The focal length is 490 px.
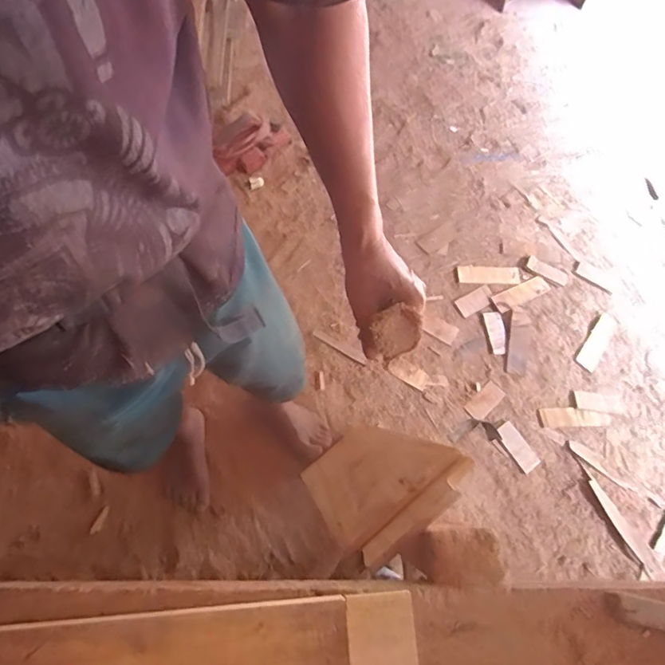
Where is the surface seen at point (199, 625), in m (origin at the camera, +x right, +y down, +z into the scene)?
(-0.108, 0.238, 0.401)

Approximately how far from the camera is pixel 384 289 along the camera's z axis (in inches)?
19.52

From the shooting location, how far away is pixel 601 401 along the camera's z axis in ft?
4.13

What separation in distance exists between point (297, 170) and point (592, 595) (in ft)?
4.29

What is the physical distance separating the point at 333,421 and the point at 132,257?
969 mm

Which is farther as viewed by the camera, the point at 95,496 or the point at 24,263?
the point at 95,496

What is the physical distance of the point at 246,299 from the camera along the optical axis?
0.60 meters

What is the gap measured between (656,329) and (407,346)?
1.17 metres

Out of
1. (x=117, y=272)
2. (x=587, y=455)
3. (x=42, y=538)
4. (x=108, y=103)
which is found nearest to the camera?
(x=108, y=103)

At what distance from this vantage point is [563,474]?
1174 mm

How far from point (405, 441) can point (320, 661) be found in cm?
42.8

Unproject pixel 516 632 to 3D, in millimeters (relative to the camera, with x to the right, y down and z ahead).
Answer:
(163, 266, 437)

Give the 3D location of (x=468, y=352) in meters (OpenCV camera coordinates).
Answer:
(0.363, 0.054, 1.319)

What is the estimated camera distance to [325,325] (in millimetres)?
1318

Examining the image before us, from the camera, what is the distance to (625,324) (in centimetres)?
138.6

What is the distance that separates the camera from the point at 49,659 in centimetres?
37.3

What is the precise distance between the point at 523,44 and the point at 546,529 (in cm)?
160.7

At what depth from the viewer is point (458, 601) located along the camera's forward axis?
17.78 inches

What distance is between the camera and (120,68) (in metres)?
0.20

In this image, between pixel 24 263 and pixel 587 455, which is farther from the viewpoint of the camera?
pixel 587 455

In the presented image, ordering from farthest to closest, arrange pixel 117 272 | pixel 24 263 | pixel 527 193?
pixel 527 193
pixel 117 272
pixel 24 263

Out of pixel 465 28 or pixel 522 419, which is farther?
pixel 465 28

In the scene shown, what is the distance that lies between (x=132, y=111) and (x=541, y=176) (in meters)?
1.58
